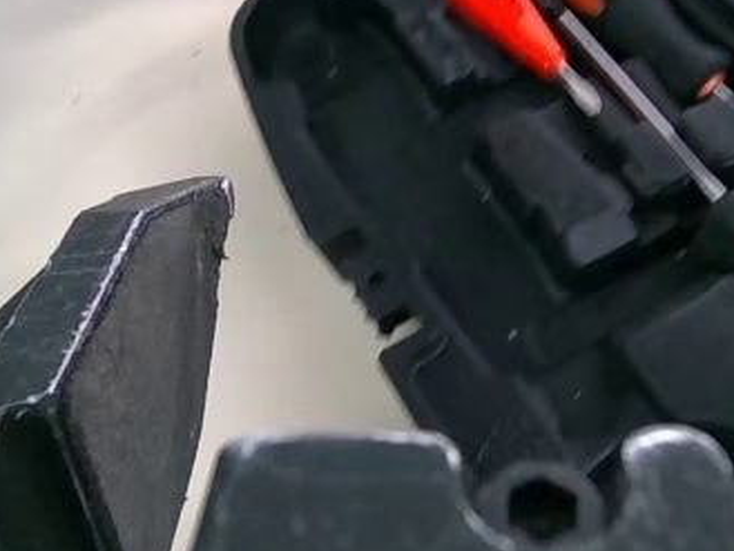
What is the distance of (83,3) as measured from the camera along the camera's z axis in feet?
1.11

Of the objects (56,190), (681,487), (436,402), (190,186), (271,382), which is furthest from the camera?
(56,190)

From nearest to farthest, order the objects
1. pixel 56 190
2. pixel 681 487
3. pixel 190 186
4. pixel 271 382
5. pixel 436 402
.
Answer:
pixel 681 487, pixel 190 186, pixel 436 402, pixel 271 382, pixel 56 190

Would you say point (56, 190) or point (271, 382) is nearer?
point (271, 382)

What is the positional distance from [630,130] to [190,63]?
0.16m

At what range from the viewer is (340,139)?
26.9 cm

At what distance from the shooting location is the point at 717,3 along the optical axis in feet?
0.81

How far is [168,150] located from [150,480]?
22.6 centimetres

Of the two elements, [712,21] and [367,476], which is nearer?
[367,476]

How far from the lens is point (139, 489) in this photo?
0.241ft

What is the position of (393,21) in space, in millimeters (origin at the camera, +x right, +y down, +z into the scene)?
(9, -80, 275)

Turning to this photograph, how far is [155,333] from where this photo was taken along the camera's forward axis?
0.08 m

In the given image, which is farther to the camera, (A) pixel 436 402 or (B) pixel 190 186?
(A) pixel 436 402

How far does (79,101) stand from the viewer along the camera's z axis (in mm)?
310

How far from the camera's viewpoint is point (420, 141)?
26.4 cm

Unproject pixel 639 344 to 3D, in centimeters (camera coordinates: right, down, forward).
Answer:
(6.3, 1.6, 20.3)

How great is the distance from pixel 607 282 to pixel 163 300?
165 millimetres

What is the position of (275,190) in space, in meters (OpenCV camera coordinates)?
(-0.027, -0.026, 0.273)

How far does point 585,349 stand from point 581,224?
0.102ft

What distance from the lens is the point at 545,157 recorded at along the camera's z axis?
0.763ft

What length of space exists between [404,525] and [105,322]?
0.03 meters

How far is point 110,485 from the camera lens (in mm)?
69

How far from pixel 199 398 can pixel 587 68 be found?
7.61 inches
